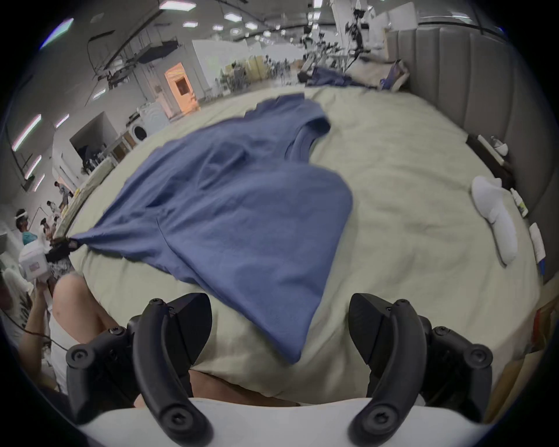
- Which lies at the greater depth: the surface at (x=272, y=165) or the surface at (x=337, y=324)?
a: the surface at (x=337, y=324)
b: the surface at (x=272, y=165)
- b
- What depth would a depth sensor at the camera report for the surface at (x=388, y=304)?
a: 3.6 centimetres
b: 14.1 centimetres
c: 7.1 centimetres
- c
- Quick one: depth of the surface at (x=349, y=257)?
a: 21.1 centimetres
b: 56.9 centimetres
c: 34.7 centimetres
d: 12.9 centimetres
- d
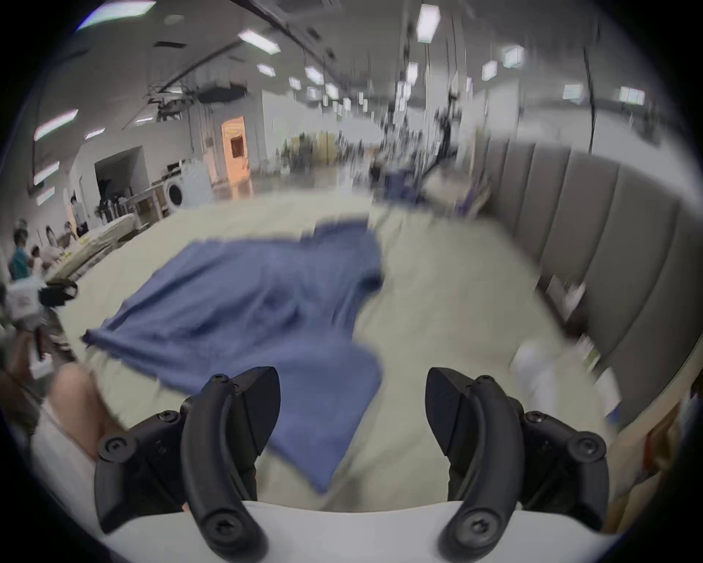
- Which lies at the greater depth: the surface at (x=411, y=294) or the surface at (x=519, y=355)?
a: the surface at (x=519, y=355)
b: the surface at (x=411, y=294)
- b
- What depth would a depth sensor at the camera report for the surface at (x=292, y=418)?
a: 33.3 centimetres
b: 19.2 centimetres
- b
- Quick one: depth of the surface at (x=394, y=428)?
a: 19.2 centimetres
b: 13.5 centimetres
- a
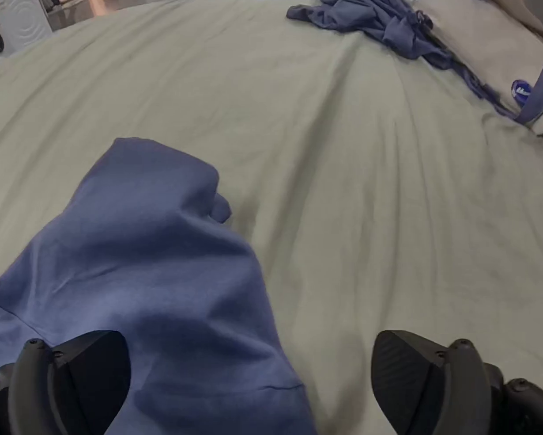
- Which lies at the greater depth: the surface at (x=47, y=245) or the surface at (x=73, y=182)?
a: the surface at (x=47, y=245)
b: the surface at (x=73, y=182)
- b
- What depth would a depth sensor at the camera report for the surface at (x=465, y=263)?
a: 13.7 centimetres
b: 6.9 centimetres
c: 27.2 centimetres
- a
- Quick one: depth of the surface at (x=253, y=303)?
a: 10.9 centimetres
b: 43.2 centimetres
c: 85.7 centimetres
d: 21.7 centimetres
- a
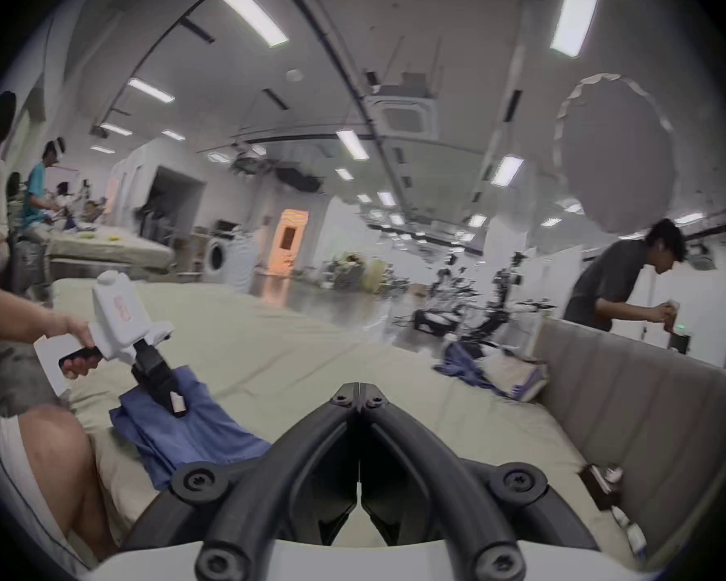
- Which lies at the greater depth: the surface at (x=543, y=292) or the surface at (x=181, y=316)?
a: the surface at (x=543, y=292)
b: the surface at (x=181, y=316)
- a
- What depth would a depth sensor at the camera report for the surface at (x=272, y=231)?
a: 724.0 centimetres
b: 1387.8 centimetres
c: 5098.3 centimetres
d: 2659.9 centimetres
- a
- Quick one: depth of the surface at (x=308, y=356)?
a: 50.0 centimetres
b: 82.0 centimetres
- b
